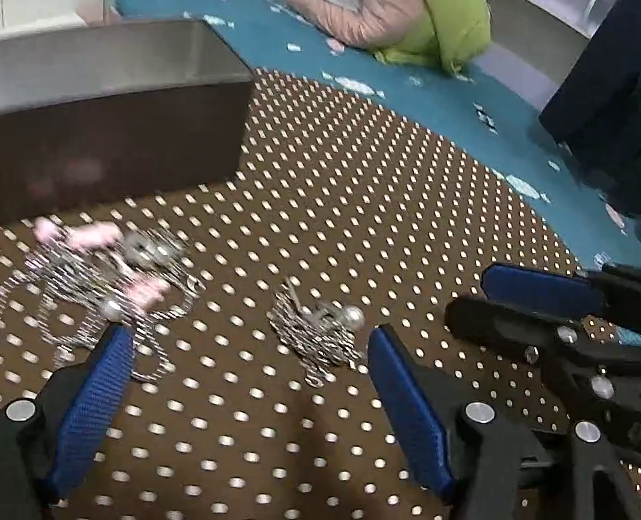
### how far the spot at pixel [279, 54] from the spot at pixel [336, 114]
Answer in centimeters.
around 83.7 centimeters

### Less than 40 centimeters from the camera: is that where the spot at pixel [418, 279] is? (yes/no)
yes

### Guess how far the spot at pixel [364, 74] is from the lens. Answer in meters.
around 1.076 meters

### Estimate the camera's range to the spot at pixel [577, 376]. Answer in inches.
around 3.9 inches

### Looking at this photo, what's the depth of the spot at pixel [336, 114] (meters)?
around 0.315 meters

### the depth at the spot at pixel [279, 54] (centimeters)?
around 101.5 centimeters

